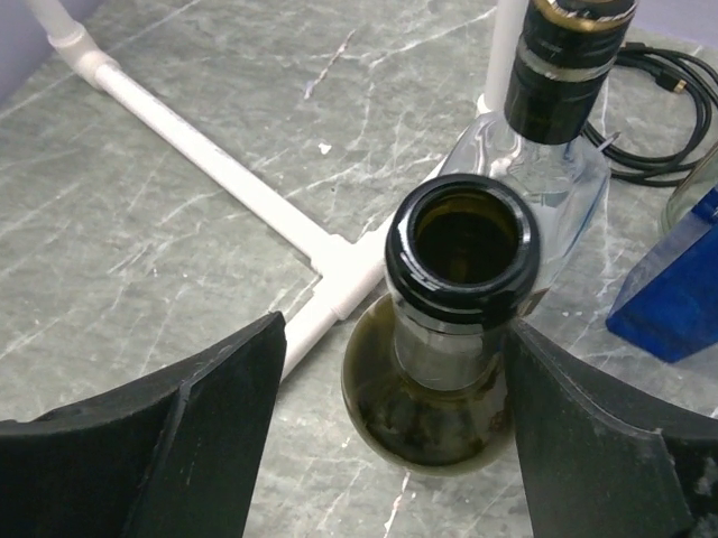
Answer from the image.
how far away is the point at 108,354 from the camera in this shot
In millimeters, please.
About 397 mm.
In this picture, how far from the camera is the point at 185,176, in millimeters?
Looks like 459 mm.
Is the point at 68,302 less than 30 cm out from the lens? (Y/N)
N.
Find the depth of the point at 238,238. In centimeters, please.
Its depth is about 42.7 cm.
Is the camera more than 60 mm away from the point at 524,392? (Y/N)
Y.
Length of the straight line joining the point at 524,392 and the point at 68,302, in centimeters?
roughly 40.9 cm
